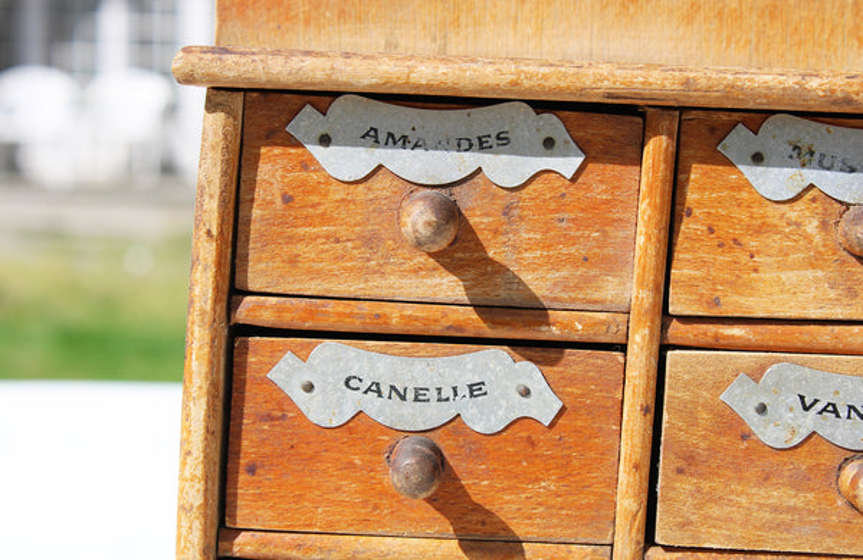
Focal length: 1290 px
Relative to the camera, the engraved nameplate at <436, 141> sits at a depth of 32.5 cm.
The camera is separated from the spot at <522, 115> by 32.5 cm.
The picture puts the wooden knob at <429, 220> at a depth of 30.7 cm.
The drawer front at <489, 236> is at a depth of 32.6 cm.
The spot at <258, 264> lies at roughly 32.7 cm from the camera.
